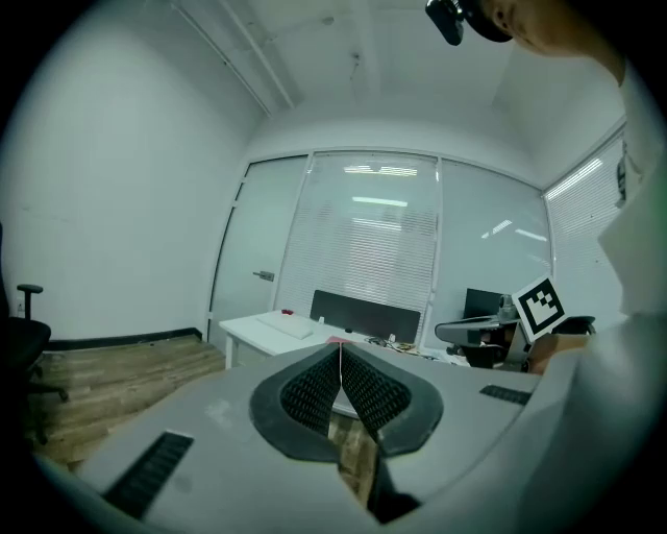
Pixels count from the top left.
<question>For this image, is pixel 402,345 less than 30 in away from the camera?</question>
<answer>no</answer>
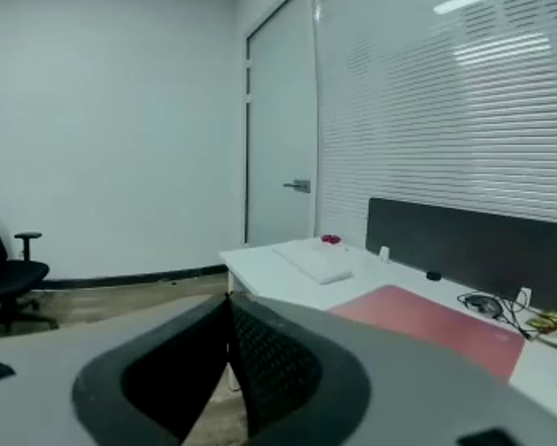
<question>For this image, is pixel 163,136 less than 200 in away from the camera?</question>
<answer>yes</answer>
